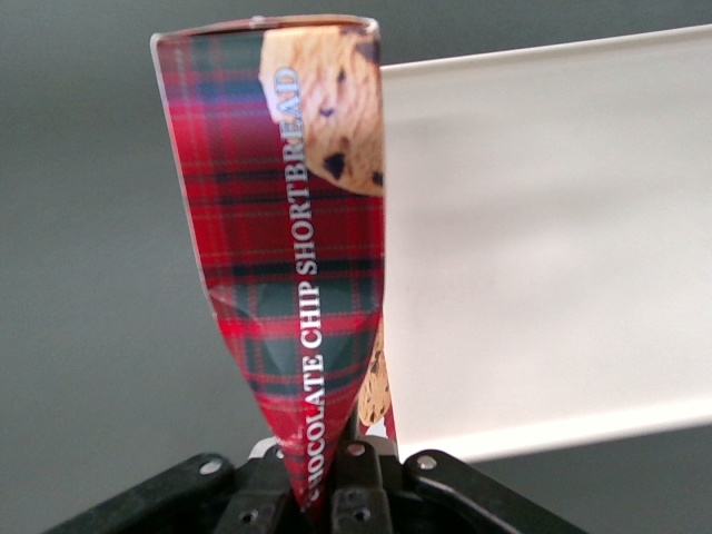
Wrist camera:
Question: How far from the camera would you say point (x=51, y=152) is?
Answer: Depth: 0.271 m.

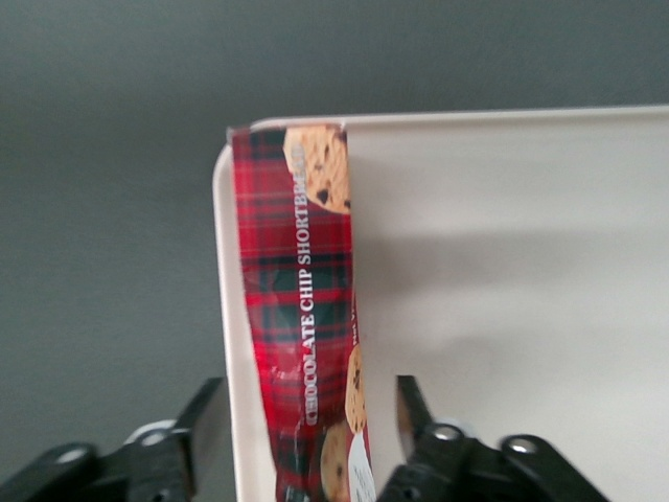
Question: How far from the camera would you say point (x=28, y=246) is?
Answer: Depth: 0.192 m.

